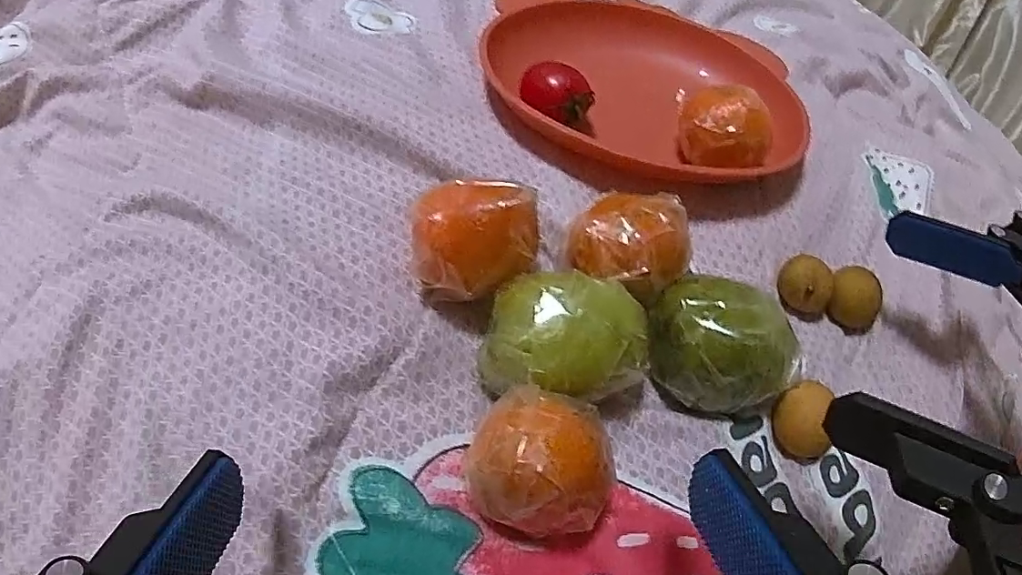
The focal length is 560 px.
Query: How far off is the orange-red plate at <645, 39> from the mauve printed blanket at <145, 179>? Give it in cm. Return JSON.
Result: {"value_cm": 24.9}
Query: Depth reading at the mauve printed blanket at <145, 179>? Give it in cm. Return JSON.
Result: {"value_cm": 18.1}
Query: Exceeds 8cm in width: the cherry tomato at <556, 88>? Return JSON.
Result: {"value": false}
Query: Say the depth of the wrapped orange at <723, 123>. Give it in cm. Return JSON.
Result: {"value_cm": 19.9}
